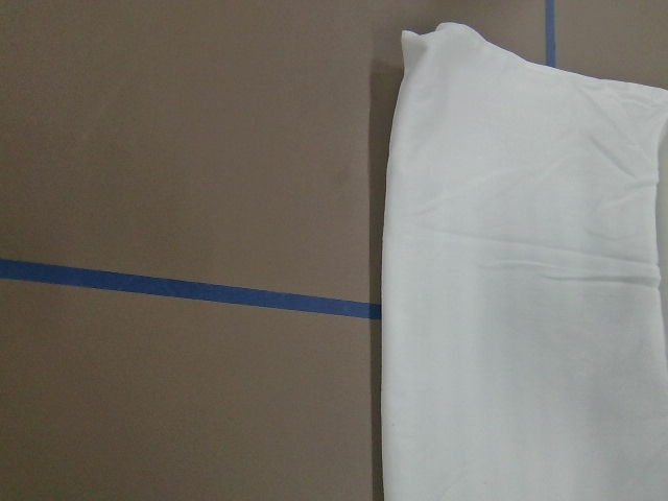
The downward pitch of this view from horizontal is 69 degrees.
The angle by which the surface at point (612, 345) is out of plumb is 86 degrees.
